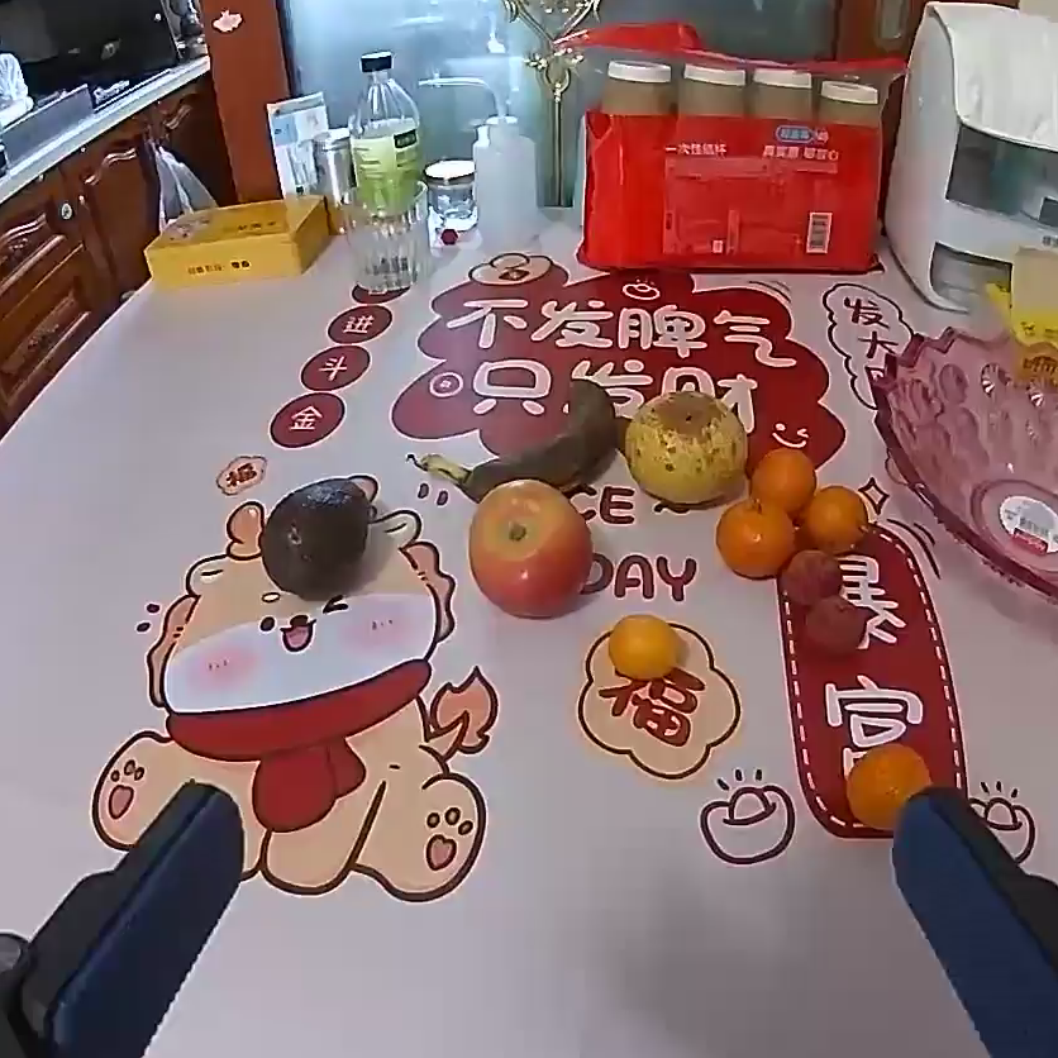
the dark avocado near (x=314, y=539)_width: 5.7 cm.
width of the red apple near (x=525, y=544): 6.3 cm.
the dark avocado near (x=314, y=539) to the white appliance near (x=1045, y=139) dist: 63.5 cm.
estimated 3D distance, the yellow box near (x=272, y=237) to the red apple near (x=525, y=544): 50.2 cm.
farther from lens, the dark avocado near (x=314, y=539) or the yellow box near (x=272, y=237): The yellow box.
